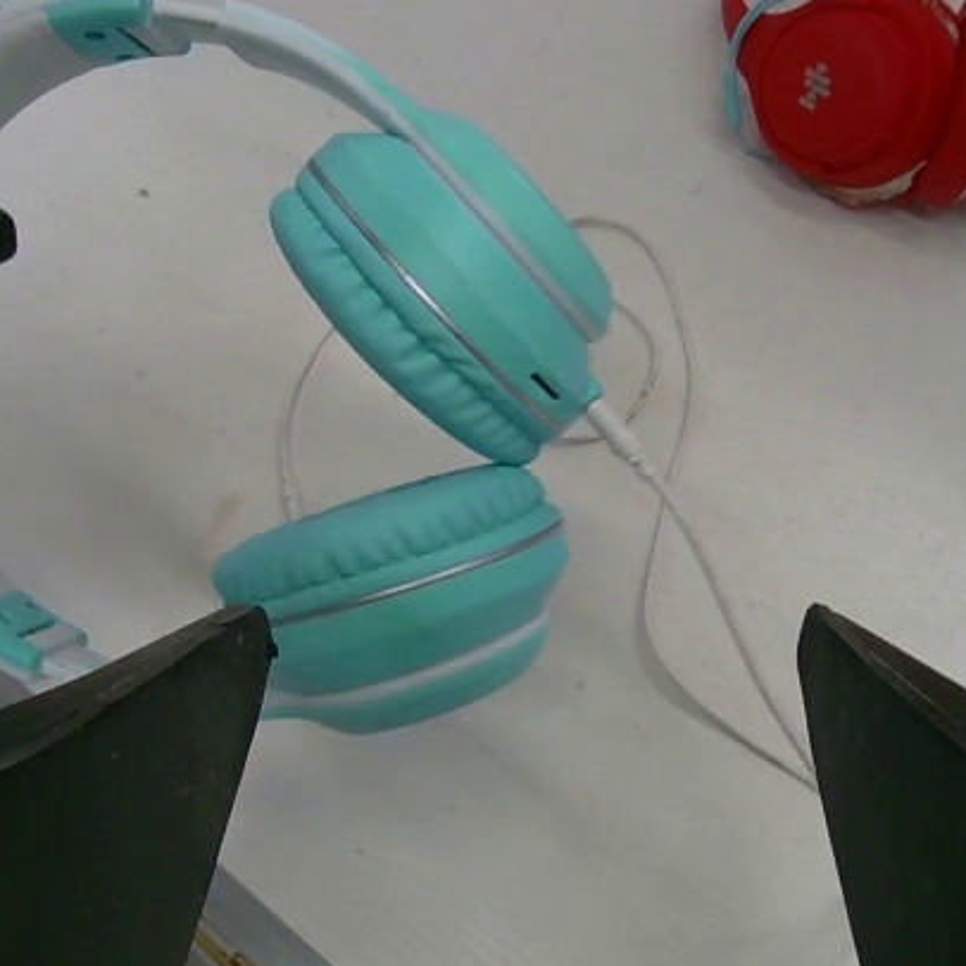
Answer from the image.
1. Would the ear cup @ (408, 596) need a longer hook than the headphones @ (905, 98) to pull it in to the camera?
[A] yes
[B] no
B
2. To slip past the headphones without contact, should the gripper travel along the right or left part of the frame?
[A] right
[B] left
B
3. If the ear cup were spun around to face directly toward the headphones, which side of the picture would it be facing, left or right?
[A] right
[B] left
A
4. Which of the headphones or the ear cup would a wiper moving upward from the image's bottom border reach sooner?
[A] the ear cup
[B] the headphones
A
